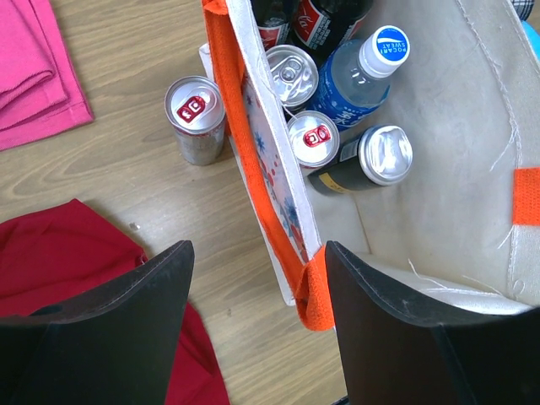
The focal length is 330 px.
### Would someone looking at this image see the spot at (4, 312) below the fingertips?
Yes.

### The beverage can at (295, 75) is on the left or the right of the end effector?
For alignment with the beverage can at (295, 75), the direction of travel is right.

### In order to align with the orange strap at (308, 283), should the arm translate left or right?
Relative to the gripper, the orange strap at (308, 283) is on the right.

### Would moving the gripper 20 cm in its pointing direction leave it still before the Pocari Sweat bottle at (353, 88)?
No.

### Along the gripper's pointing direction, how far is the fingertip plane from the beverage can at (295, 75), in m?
In the gripper's forward direction, the gap from the tips to the beverage can at (295, 75) measures 0.187 m.

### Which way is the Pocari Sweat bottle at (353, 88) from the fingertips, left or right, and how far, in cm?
The off-center distance of the Pocari Sweat bottle at (353, 88) from the gripper centerline is 7.3 cm to the right.

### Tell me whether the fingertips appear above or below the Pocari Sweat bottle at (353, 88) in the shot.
In the shot, the fingertips are below the Pocari Sweat bottle at (353, 88).

